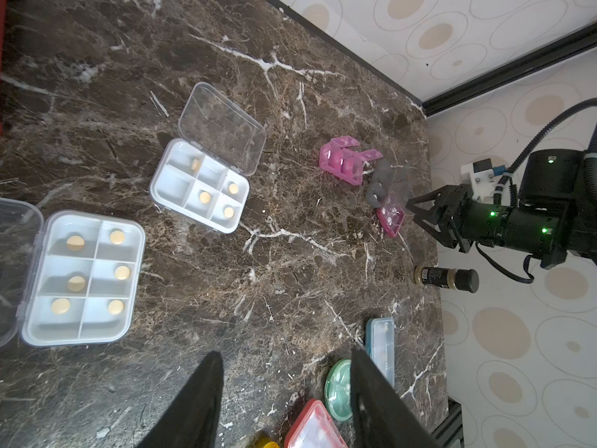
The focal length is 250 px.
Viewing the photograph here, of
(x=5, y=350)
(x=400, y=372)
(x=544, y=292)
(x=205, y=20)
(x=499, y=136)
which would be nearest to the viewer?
(x=5, y=350)

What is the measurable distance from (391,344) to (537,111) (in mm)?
554

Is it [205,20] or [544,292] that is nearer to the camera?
[205,20]

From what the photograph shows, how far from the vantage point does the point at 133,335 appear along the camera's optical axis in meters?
0.220

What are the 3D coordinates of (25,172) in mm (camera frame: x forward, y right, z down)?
(183, -213, -38)

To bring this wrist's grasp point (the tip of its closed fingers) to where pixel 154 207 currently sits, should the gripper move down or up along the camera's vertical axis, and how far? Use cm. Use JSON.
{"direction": "up", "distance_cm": 6.6}

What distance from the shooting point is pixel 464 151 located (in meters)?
0.660

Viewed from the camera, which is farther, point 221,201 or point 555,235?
point 555,235

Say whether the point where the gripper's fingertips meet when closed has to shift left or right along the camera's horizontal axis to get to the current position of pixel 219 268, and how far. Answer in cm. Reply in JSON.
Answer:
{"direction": "left", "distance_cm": 8.4}

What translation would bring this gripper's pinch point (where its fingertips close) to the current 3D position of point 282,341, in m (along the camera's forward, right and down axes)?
(0.229, -0.016, 0.092)

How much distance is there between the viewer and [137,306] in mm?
224

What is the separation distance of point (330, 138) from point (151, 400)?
0.395 meters

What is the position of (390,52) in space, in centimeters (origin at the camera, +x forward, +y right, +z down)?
(53.3, 18.8, -33.4)

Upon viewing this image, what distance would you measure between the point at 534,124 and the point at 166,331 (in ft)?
2.528

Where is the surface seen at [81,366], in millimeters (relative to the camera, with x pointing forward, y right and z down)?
(195, -178, 109)

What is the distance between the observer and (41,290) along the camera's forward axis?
0.568 feet

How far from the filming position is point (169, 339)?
9.41 inches

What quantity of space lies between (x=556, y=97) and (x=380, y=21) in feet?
1.302

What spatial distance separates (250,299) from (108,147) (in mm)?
207

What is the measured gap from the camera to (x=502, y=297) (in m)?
0.597

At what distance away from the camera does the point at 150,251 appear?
0.769ft

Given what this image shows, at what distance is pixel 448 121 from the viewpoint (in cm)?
68.6

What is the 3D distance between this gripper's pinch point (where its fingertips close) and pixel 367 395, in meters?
0.032

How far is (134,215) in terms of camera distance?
229 millimetres

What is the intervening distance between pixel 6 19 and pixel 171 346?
0.288 meters

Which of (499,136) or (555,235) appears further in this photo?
(499,136)

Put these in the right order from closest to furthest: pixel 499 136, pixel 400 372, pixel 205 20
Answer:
pixel 205 20 < pixel 400 372 < pixel 499 136
